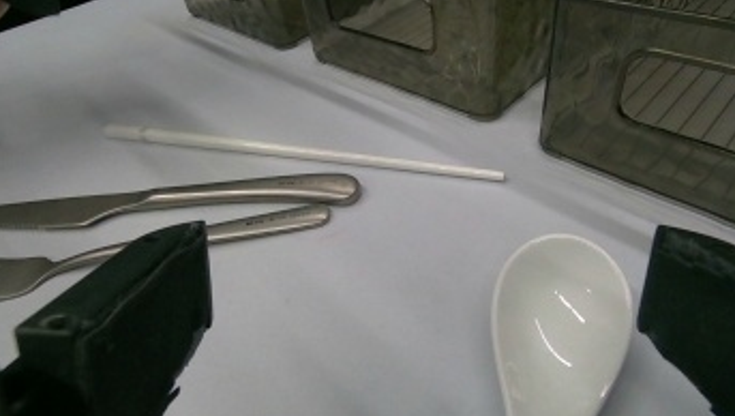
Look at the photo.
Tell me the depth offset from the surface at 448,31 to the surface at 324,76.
3.3 inches.
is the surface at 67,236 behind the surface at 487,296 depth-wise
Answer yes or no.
Yes.
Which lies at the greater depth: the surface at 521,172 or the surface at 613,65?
The surface at 521,172.
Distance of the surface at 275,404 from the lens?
6.1 inches.
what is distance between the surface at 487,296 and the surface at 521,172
2.8 inches.
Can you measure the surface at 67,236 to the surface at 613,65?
10.2 inches.
